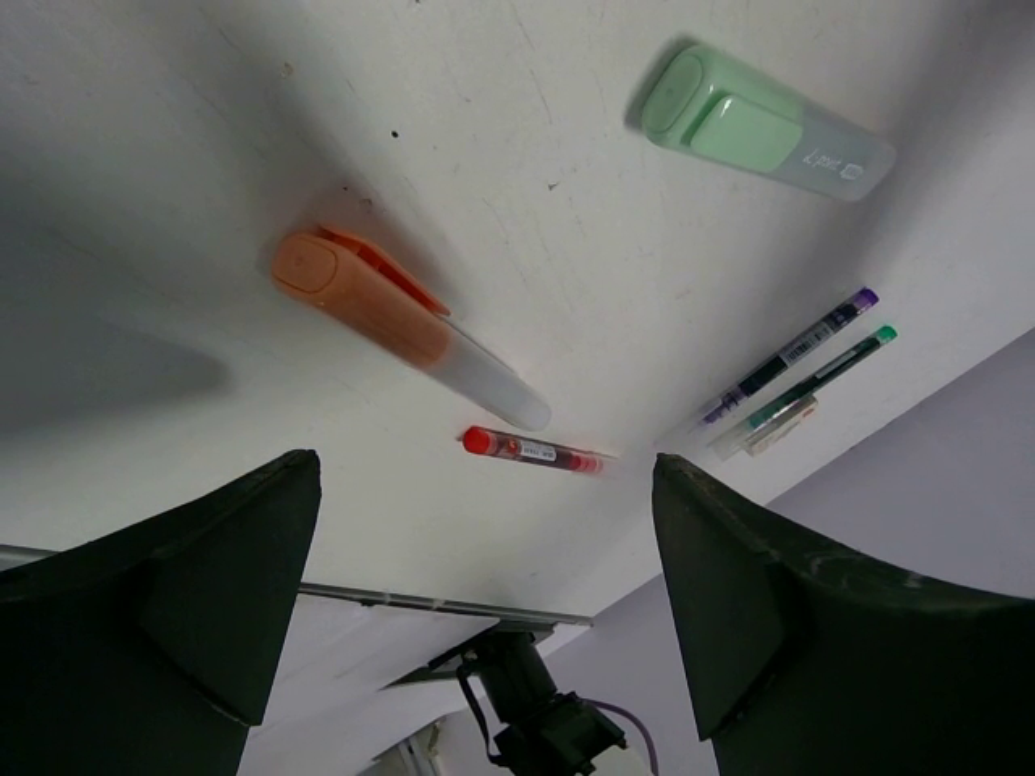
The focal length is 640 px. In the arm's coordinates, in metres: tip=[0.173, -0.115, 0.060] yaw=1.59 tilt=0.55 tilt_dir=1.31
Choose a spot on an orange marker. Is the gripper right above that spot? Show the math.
Orange marker: at (364, 299)
Going straight down, the gripper lands at: (427, 376)
Error right in the image ≈ -0.009 m
Error up in the image ≈ 0.034 m
Image right, in the arm's axes = (cos(yaw), sin(yaw)) = (cos(1.59), sin(1.59)) = (-0.019, 1.000)
Image up, in the arm's axes = (-sin(yaw), cos(yaw)) = (-1.000, -0.019)
Move = error right × image right + error up × image up = -0.009 × (-0.019, 1.000) + 0.034 × (-1.000, -0.019) = (-0.034, -0.010) m
Target = tip + move = (0.173, -0.115) + (-0.034, -0.010) = (0.139, -0.125) m
Distance to move = √((-0.034)² + (-0.010)²) = 0.035 m
Lined up (within 0.02 m)? 0.035 ≥ 0.02, so no
